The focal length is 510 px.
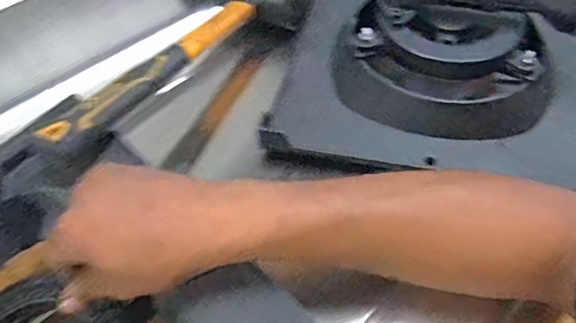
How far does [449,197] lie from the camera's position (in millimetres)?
319

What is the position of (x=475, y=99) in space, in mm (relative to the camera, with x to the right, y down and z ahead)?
(165, -55, 433)

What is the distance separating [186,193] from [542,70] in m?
0.323

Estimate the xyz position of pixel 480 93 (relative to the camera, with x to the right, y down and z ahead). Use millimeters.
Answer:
(170, -61, 432)

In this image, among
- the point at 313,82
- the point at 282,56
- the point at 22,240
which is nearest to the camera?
the point at 22,240

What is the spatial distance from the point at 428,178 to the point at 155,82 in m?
0.248

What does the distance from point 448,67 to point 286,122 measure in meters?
0.153

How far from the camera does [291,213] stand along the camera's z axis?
303mm

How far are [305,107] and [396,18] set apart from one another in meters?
0.115

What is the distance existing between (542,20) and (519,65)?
5.9 centimetres

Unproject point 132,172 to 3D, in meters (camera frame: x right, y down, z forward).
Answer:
(-0.097, 0.007, 0.336)

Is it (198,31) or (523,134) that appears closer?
(523,134)

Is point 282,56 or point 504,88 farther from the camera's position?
point 282,56

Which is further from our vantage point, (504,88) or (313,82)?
(313,82)

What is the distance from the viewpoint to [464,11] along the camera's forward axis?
0.445 meters

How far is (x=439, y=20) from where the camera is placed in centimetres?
45.0

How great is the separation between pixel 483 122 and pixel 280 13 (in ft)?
0.798

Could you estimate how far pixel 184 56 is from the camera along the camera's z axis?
46.2cm

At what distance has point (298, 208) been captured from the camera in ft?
1.006

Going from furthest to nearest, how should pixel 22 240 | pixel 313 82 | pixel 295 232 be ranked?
pixel 313 82 → pixel 22 240 → pixel 295 232

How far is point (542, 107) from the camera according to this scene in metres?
0.433

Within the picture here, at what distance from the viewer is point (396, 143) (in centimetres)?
43.7

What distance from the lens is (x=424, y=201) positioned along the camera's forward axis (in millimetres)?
320
